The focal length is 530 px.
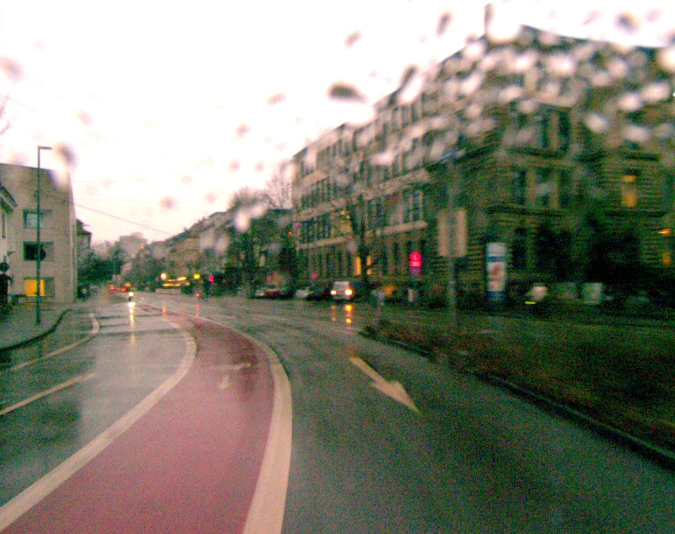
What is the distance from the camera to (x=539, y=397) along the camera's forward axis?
621 centimetres

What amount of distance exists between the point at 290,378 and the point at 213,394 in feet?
5.29

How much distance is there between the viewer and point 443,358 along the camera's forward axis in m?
10.3

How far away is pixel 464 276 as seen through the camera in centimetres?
4073

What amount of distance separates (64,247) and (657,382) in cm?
5845

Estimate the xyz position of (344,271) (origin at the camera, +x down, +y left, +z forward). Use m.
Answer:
(0.57, -0.83, 60.93)

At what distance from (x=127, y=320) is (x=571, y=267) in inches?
1128

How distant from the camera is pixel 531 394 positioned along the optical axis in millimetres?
6866

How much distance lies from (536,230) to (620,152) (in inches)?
351

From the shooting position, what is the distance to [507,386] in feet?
24.9

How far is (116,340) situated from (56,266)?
41632mm

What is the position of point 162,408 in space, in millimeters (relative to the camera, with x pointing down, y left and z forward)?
(2061, 2530, 7579)

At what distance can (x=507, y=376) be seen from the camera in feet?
25.6

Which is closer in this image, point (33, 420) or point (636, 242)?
point (33, 420)

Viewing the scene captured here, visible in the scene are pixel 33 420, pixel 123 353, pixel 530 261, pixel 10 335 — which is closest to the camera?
pixel 33 420

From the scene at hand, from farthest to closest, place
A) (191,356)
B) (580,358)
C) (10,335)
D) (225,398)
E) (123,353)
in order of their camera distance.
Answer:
(10,335) > (123,353) > (191,356) > (580,358) > (225,398)

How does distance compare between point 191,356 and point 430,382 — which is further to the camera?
point 191,356

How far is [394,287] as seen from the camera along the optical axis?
166 feet

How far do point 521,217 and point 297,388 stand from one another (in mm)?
33317

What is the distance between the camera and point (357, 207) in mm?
47409

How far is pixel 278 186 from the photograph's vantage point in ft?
198

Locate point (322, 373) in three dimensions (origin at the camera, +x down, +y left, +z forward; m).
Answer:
(2.07, 0.27, 10.01)

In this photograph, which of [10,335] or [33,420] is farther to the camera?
[10,335]
